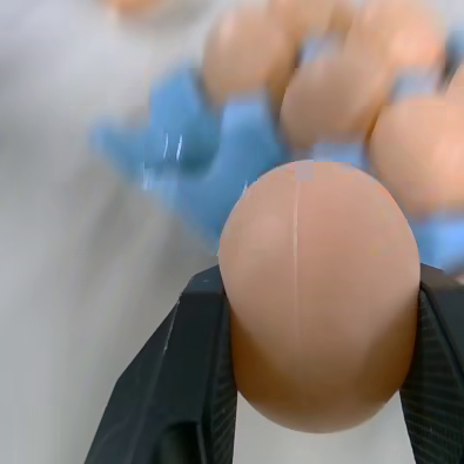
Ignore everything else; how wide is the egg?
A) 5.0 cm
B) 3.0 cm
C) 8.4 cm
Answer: B) 3.0 cm
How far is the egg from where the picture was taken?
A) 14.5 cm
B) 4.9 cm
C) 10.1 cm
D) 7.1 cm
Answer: D) 7.1 cm
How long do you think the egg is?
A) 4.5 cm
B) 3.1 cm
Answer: A) 4.5 cm
